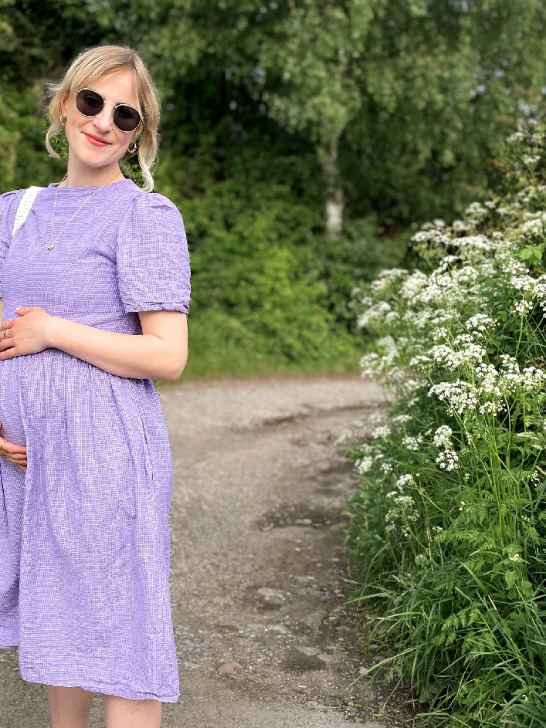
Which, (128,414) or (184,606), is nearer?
(128,414)

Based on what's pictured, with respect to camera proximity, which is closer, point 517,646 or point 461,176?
point 517,646

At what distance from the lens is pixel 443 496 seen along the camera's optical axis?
4.04 metres

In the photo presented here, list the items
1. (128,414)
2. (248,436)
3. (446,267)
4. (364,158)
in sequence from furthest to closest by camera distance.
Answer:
(364,158) > (248,436) > (446,267) > (128,414)

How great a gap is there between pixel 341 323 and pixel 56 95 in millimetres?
12254

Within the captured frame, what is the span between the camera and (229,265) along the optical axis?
14.2m

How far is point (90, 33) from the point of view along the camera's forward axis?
1443 centimetres

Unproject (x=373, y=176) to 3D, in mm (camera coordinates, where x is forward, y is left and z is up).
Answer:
(15948, -1606, 3005)

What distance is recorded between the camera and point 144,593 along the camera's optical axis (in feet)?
7.86

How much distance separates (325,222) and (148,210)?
43.5ft

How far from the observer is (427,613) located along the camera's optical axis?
3645mm

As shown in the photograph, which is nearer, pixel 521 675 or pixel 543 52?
pixel 521 675

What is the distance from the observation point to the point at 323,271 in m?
15.1

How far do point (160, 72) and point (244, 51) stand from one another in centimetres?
135

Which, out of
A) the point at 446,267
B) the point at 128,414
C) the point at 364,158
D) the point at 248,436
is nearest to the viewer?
the point at 128,414

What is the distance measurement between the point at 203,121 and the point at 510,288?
1167 centimetres

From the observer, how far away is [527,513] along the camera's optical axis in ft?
11.6

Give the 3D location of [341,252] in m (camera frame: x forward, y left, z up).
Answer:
(15.14, -1.05, 1.69)

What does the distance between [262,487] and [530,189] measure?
259 cm

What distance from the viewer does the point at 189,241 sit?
14802 mm

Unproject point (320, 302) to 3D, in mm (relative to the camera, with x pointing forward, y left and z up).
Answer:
(14791, -701, 920)

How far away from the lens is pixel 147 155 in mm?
2667

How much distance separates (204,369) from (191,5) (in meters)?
5.05
